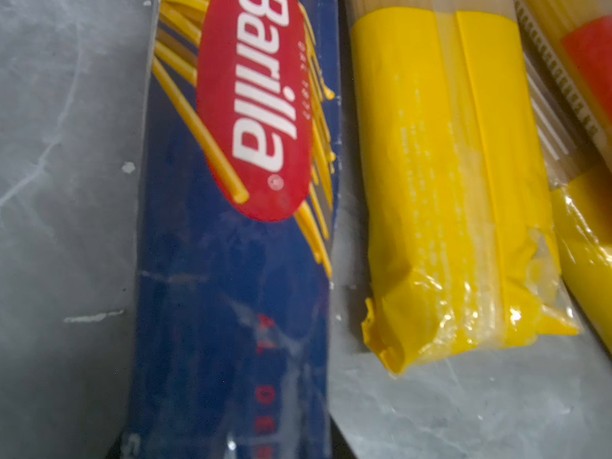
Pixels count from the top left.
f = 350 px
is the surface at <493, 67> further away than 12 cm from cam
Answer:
Yes.
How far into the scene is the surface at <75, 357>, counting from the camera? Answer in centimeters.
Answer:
Maybe 10 cm.
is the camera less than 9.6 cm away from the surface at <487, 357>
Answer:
No.
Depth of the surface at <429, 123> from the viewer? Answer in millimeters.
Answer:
The camera is 144 mm from the surface at <429, 123>.
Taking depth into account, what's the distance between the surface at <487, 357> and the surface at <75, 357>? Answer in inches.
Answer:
About 7 in.
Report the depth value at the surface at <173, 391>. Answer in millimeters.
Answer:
About 60 mm from the camera.
